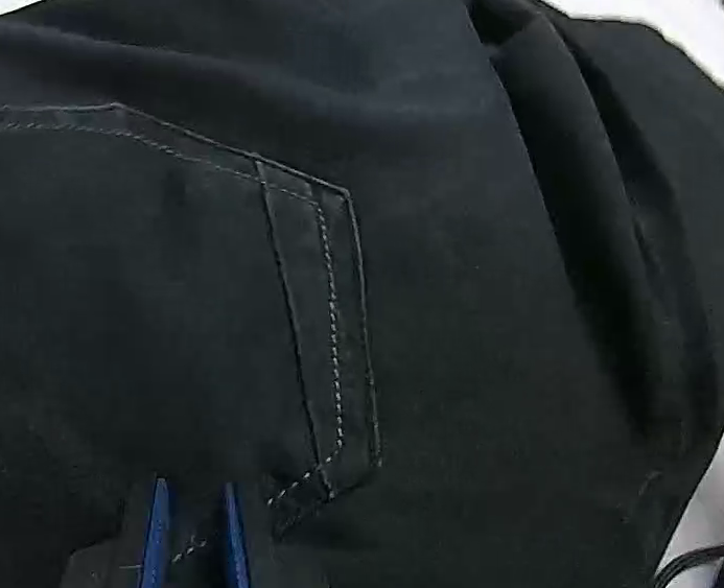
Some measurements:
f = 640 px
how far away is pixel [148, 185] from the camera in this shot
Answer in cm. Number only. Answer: 13.4
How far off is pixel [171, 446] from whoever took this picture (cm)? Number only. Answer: 11.5
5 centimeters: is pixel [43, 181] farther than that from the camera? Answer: yes
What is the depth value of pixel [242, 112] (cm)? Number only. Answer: 15.9
